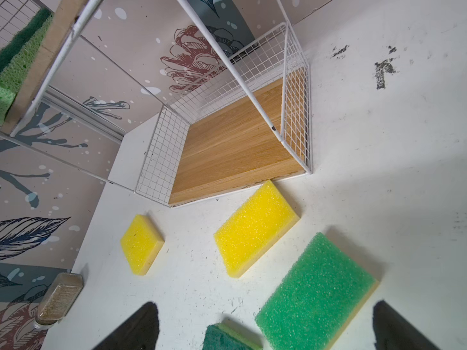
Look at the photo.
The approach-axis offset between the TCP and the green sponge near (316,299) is seventy-nine millimetres.
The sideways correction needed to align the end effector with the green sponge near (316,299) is fifty-one millimetres right.
